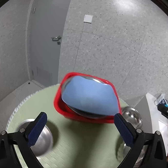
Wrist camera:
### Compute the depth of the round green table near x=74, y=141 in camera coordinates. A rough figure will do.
Somewhere near 22 centimeters.

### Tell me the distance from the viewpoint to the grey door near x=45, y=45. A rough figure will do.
The camera is 106 centimeters from the grey door near x=45, y=45.

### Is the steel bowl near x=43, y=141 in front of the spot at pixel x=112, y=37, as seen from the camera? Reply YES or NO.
YES

